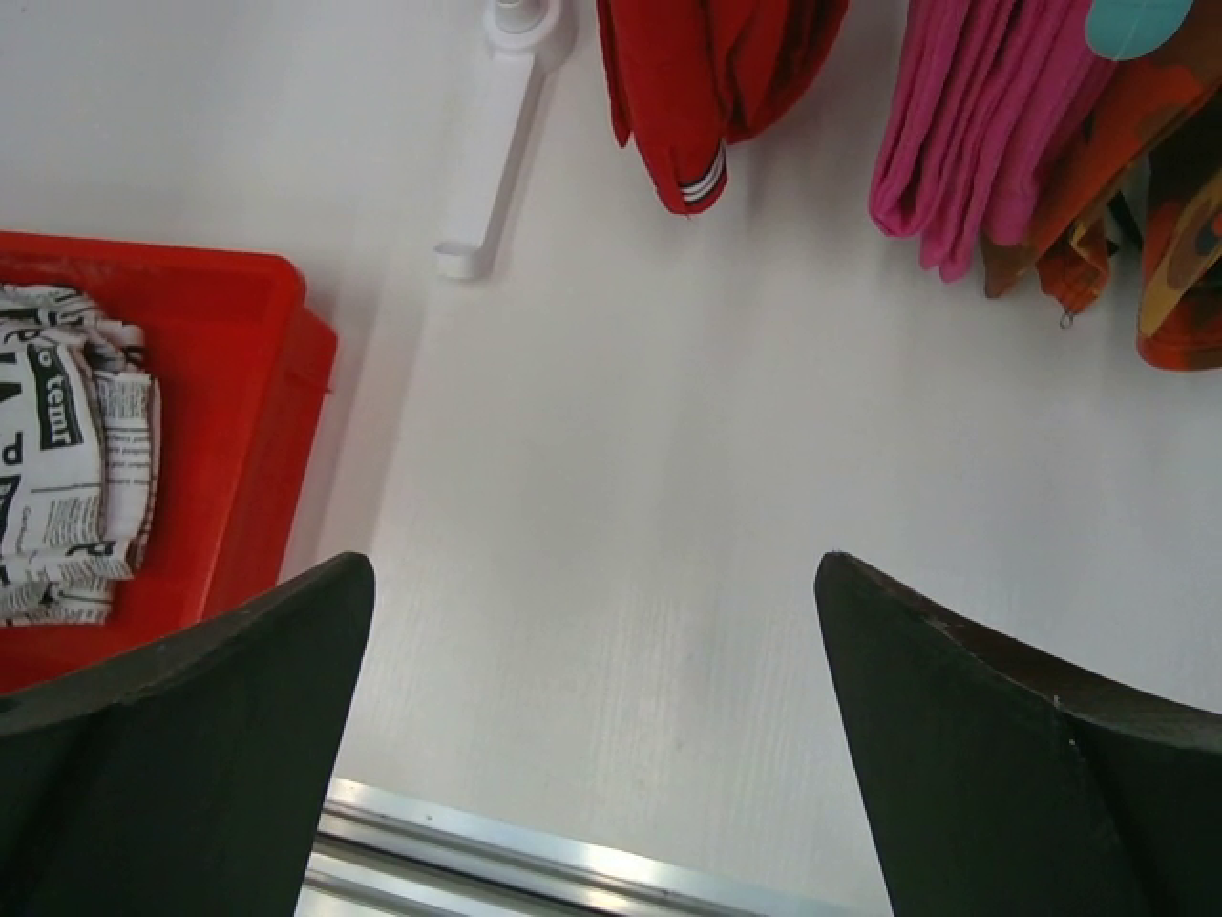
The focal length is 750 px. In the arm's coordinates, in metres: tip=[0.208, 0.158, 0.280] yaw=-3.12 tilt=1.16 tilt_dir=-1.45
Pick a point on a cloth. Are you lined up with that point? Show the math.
Cloth: at (701, 71)
Where the gripper would land if it went straight down: (704, 635)
Offset right in the image: about 0.020 m
Offset up in the image: about 0.215 m
Image right, in the arm's axes = (cos(yaw), sin(yaw)) = (cos(-3.12), sin(-3.12)) = (-1.000, -0.022)
Image up, in the arm's axes = (-sin(yaw), cos(yaw)) = (0.022, -1.000)
Move = offset right * image right + offset up * image up = 0.020 * (-1.000, -0.022) + 0.215 * (0.022, -1.000) = (-0.015, -0.215) m
New position = tip + move = (0.208, 0.158) + (-0.015, -0.215) = (0.193, -0.057) m
Length of the move = sqrt((-0.015)^2 + (-0.215)^2) = 0.216 m
Lined up (within 0.02 m)? 0.216 >= 0.02, so no
